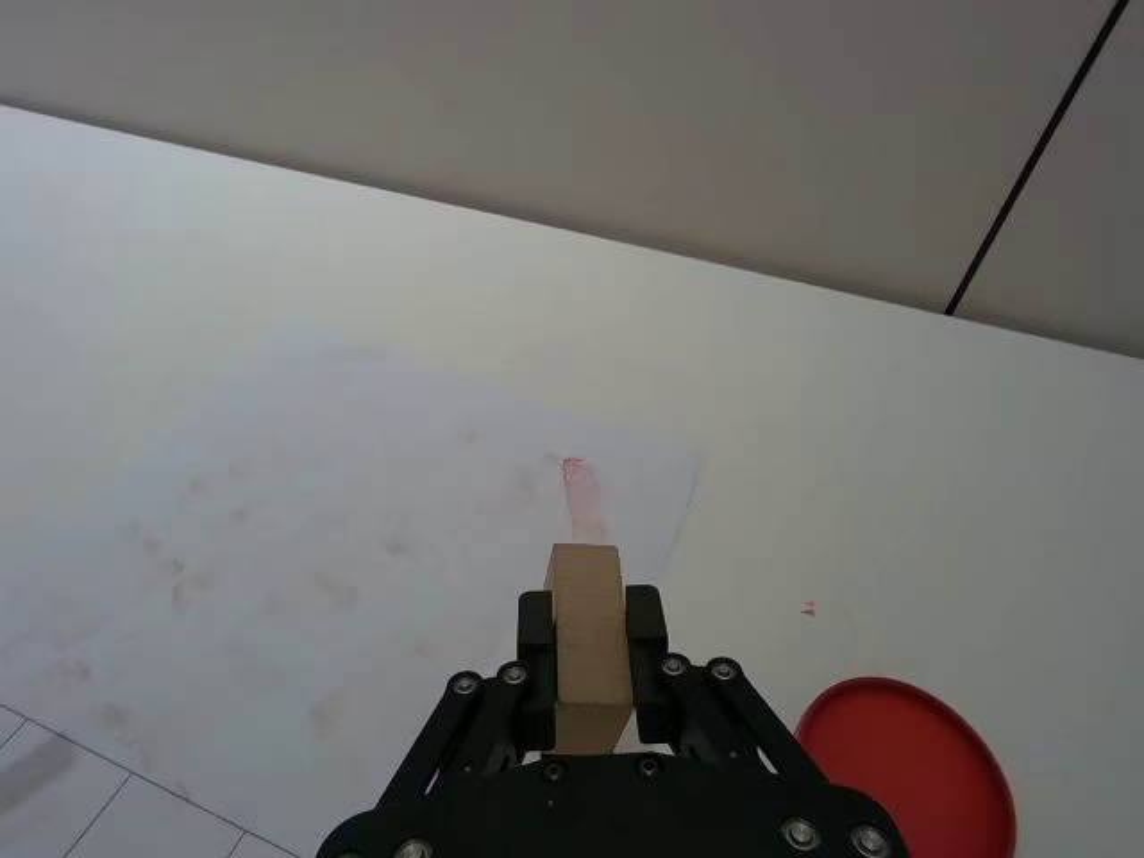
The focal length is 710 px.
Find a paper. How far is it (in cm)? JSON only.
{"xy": [252, 621], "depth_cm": 23.9}
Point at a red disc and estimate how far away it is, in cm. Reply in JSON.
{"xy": [883, 737], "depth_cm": 22.3}
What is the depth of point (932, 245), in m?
0.374
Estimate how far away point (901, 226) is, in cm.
37.2
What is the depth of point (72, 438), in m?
0.291
